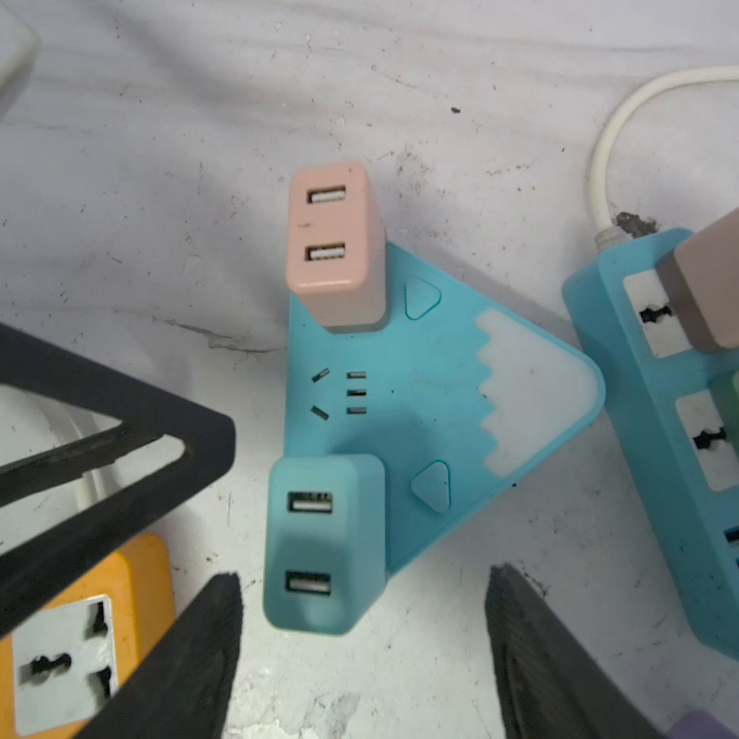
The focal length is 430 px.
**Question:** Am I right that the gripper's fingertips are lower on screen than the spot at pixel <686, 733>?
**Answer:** no

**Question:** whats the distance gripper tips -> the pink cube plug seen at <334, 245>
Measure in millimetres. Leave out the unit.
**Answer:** 86

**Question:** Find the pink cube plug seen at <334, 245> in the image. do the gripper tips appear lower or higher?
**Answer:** lower

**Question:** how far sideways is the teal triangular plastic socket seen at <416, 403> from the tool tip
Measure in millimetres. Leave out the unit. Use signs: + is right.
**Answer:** 22

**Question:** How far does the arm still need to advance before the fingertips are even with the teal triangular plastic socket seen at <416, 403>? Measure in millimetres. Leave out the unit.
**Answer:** 69

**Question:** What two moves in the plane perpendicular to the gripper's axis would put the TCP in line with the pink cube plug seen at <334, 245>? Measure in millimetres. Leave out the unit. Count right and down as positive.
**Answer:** (-6, -56)

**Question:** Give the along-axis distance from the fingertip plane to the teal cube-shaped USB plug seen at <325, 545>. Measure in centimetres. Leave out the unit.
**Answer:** 1.4

